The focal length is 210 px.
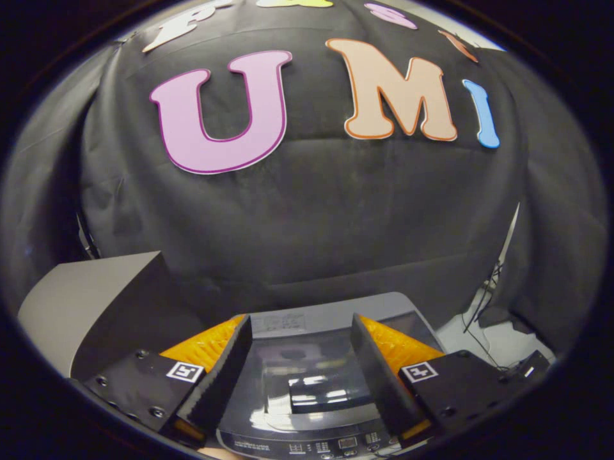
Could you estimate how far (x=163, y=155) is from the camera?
1.155 ft

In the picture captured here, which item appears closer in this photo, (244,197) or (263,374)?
(263,374)

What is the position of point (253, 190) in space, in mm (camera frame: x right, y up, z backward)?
(-107, 91, -407)

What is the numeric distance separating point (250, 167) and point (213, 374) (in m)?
0.39

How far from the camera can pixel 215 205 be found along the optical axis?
1.368ft

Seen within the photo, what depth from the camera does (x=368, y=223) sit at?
461 mm

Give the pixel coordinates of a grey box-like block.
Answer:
(85, 306)

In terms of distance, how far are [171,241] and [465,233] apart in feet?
2.73

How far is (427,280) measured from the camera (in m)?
0.57

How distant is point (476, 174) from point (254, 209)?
61.3cm

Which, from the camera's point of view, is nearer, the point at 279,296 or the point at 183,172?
the point at 183,172

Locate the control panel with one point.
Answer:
(334, 444)

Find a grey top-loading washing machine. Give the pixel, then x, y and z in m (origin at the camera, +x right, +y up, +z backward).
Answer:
(334, 305), at (0.054, -0.167, -0.376)

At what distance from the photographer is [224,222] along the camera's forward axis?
1.434 feet

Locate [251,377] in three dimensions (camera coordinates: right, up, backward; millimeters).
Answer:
(-87, -262, -238)

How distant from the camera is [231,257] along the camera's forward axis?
0.48m

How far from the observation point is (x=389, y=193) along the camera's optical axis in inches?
17.02

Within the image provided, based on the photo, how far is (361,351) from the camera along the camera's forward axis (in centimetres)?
10.5

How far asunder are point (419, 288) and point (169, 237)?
0.74 metres

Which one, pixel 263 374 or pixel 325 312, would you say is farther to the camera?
pixel 325 312
